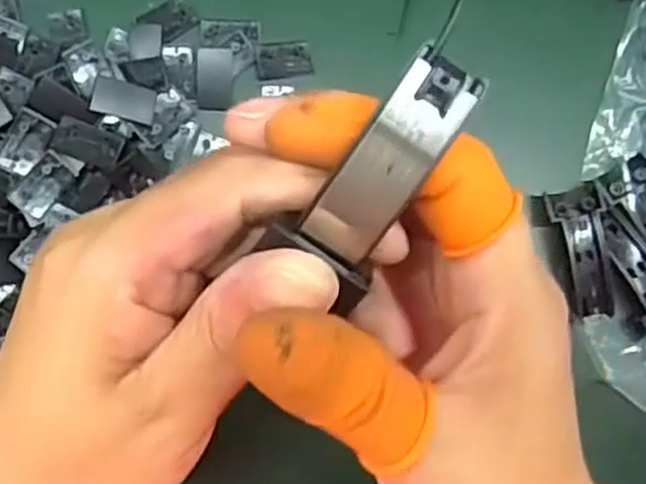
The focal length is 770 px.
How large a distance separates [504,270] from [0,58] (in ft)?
0.80

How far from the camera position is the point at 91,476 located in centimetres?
18.2

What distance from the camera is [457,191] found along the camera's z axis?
0.17 metres

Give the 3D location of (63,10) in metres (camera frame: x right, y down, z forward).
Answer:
(-0.111, -0.099, 0.330)

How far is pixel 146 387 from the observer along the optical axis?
175 mm

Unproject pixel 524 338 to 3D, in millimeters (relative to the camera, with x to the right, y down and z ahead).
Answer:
(46, 22, 176)

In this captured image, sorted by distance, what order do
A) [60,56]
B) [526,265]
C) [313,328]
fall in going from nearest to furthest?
[313,328] → [526,265] → [60,56]

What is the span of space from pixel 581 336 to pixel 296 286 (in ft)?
0.78

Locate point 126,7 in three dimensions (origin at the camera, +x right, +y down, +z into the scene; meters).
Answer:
(-0.085, -0.101, 0.334)

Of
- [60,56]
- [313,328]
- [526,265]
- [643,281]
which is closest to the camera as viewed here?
[313,328]

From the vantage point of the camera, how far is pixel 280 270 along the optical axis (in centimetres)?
15.7

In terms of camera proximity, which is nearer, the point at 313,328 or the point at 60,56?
the point at 313,328

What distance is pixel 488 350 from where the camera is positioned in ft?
0.58

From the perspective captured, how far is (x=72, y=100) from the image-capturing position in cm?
31.2

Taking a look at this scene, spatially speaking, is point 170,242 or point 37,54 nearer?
point 170,242

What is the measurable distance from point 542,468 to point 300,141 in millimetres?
100

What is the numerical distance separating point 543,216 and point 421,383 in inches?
7.76

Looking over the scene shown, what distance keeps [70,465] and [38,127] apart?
0.555 ft

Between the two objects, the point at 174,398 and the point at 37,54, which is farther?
the point at 37,54

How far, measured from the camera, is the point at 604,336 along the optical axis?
0.35m

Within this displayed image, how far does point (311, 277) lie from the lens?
15.6cm

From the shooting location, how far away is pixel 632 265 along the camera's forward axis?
354 mm
